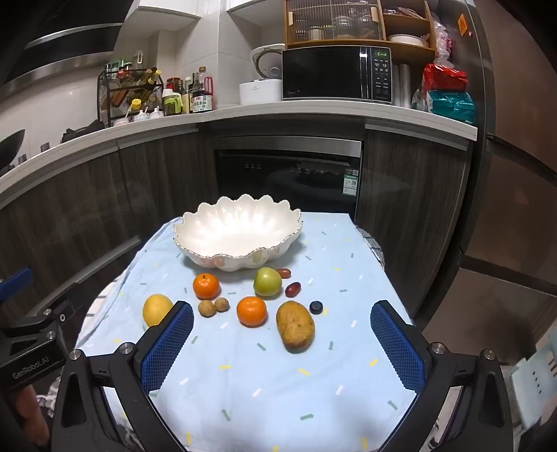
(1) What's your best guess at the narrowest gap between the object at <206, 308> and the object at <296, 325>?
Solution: Approximately 10.0 cm
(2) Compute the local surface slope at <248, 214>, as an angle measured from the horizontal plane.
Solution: Approximately 46 deg
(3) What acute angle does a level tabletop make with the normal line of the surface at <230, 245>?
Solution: Approximately 88 deg
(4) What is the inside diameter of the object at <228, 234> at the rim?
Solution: Approximately 26.9 cm
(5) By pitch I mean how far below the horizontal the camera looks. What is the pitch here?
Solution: Approximately 27 deg
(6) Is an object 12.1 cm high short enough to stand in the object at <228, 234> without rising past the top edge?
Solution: No
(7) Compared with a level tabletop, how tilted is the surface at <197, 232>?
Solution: Approximately 48 deg
